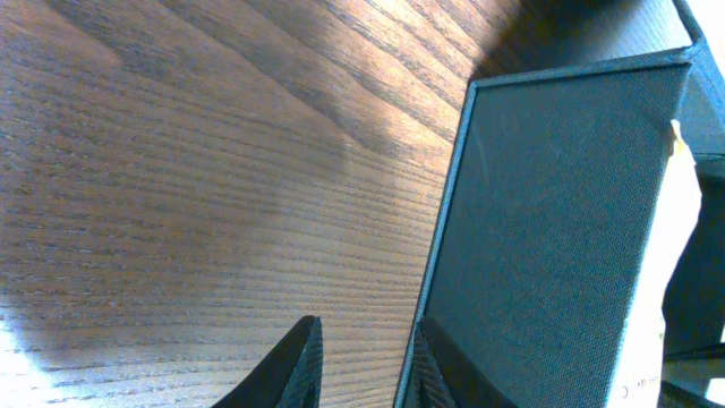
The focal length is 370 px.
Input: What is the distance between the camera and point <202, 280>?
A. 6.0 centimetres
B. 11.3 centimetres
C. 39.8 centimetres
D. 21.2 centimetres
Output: B
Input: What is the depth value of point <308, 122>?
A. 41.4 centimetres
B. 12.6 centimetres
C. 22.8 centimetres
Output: B
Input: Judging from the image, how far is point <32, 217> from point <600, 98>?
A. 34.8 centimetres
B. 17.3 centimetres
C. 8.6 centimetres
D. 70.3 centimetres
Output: B
